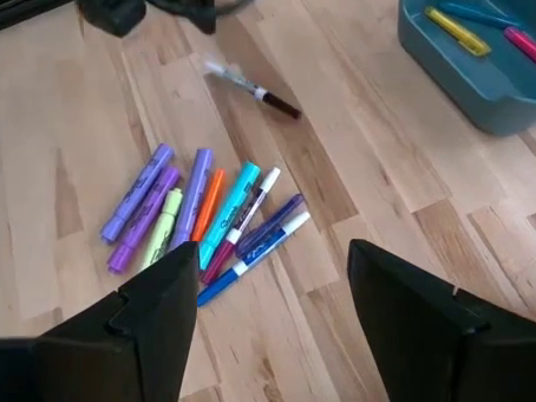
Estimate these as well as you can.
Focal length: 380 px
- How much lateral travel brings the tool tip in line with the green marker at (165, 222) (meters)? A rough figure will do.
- Roughly 0.09 m to the left.
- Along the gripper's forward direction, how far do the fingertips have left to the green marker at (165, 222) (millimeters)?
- Still 252 mm.
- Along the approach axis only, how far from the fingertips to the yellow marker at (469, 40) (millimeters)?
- Approx. 353 mm.
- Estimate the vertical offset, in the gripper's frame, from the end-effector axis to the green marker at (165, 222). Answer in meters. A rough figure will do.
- The gripper should go 0.11 m down.
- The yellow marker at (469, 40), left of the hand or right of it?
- Right, that's it.
